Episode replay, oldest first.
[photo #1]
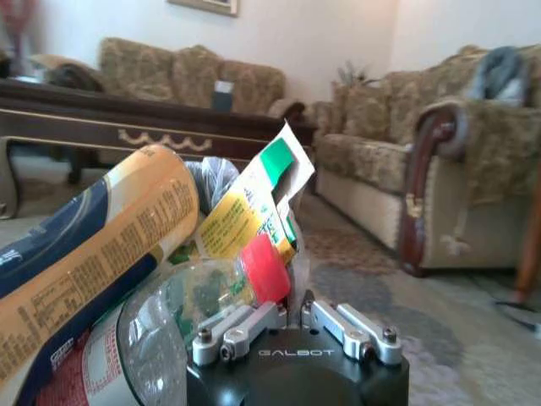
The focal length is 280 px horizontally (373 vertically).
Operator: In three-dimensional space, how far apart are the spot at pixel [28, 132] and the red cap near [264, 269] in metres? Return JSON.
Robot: {"result_m": 1.73}
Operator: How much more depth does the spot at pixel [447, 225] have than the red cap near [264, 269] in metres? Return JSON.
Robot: {"result_m": 1.16}
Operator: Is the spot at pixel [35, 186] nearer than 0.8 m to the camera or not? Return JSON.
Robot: {"result": false}
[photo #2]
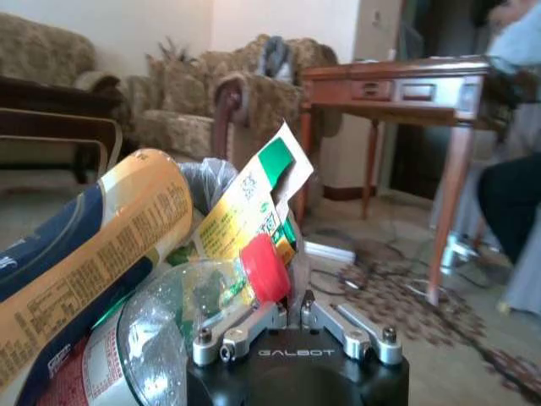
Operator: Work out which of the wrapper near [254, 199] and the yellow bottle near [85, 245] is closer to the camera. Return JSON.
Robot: {"result": "yellow bottle"}
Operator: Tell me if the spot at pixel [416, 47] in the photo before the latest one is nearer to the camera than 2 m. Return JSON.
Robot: {"result": false}
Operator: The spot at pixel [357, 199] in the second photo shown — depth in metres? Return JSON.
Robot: {"result_m": 2.87}
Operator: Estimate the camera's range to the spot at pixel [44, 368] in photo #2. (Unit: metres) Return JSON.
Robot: {"result_m": 0.15}
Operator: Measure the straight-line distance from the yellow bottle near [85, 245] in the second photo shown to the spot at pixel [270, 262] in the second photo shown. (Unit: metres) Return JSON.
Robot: {"result_m": 0.11}
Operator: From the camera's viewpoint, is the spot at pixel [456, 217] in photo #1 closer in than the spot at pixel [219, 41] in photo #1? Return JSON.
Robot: {"result": true}
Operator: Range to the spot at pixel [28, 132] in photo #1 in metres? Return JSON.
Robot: {"result_m": 1.35}
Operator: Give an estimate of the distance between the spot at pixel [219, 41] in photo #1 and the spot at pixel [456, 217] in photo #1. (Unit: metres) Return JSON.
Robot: {"result_m": 2.98}
